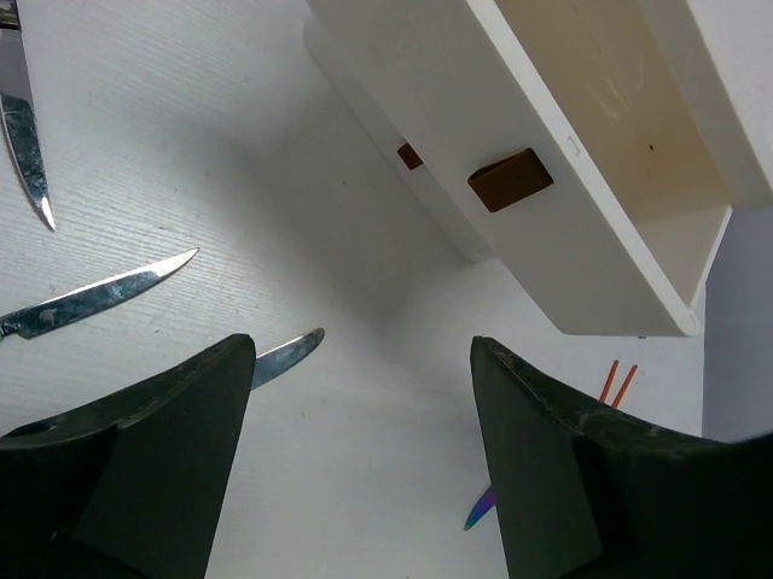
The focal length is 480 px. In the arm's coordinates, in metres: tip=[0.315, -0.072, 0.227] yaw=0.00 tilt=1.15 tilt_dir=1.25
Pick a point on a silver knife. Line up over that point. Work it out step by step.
Silver knife: pixel (30, 322)
Spot straight below the gripper: (190, 360)
Error right in the image: about -0.091 m
Error up in the image: about 0.020 m
Image right, in the arm's axes = (cos(yaw), sin(yaw)) = (cos(0.00), sin(0.00)) = (1.000, 0.000)
Image up, in the arm's axes = (-sin(yaw), cos(yaw)) = (0.000, 1.000)
Move = error right * image right + error up * image up = -0.091 * (1.000, 0.000) + 0.020 * (0.000, 1.000) = (-0.091, 0.020) m
Target = tip + move = (0.315, -0.072) + (-0.091, 0.020) = (0.224, -0.052) m
Length of the move = sqrt((-0.091)^2 + 0.020^2) = 0.093 m
Lined up before the move (within 0.02 m)? 0.093 >= 0.02, so no
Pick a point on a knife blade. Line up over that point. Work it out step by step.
Knife blade: pixel (278, 361)
Spot straight below the gripper: (190, 360)
Error right in the image: about 0.063 m
Error up in the image: about 0.000 m
Image right, in the arm's axes = (cos(yaw), sin(yaw)) = (cos(0.00), sin(0.00)) = (1.000, 0.000)
Image up, in the arm's axes = (-sin(yaw), cos(yaw)) = (0.000, 1.000)
Move = error right * image right + error up * image up = 0.063 * (1.000, 0.000) + 0.000 * (0.000, 1.000) = (0.063, 0.000) m
Target = tip + move = (0.315, -0.072) + (0.063, 0.000) = (0.378, -0.072) m
Length of the move = sqrt(0.063^2 + 0.000^2) = 0.063 m
Lined up before the move (within 0.02 m)? 0.063 >= 0.02, so no
